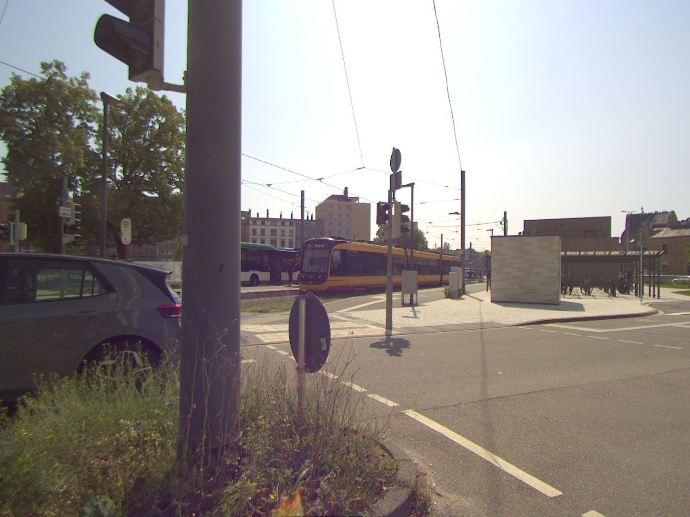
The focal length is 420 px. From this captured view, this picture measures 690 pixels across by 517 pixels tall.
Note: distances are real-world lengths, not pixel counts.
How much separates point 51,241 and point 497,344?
45600mm

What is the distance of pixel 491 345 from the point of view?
27.5ft

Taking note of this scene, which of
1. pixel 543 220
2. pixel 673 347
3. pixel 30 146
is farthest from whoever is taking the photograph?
pixel 543 220

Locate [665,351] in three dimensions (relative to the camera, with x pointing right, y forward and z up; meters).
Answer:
(5.65, 7.73, -1.58)

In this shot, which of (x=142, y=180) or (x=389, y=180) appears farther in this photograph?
(x=142, y=180)

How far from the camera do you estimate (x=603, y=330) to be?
10640 millimetres

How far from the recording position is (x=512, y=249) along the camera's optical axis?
18984 millimetres

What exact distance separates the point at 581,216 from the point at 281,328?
5084 cm

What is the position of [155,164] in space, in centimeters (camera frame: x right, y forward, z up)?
(-1992, 4373, 947)

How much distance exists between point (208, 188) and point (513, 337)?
342 inches

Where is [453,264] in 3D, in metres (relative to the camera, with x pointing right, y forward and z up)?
(5.32, 21.02, -0.27)

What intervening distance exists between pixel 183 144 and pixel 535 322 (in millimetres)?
11630

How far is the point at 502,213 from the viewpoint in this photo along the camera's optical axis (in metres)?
42.6

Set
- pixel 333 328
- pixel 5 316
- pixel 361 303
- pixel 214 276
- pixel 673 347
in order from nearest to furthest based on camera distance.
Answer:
pixel 214 276 → pixel 5 316 → pixel 673 347 → pixel 333 328 → pixel 361 303

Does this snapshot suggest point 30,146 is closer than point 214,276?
No

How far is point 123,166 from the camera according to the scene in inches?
1823

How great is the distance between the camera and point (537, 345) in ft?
27.1

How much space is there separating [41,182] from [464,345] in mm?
41503

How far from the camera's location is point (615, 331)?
10.4 metres

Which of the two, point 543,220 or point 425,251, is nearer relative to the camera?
point 425,251

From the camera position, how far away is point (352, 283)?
27.0 m

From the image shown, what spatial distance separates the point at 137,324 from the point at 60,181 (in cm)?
4097

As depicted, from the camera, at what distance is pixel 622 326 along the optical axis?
11252 mm
